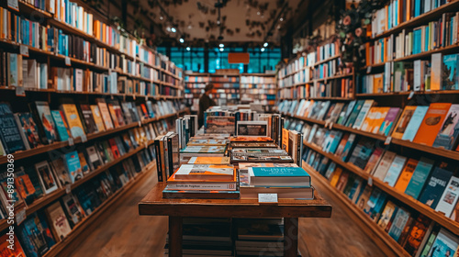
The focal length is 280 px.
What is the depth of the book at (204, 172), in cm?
129.5
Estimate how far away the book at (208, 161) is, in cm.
166.0
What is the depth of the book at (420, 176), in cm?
226.8
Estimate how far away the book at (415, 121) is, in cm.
237.7
